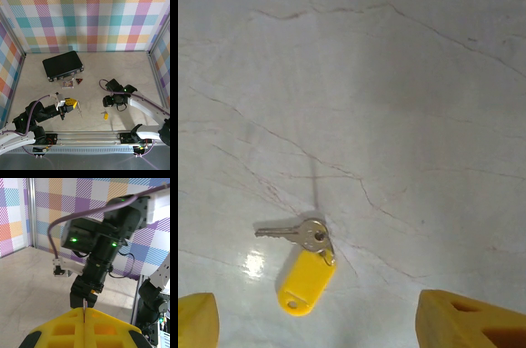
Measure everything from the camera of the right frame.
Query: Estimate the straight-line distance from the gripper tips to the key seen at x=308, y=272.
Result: Around 11.2 cm, I'd say.
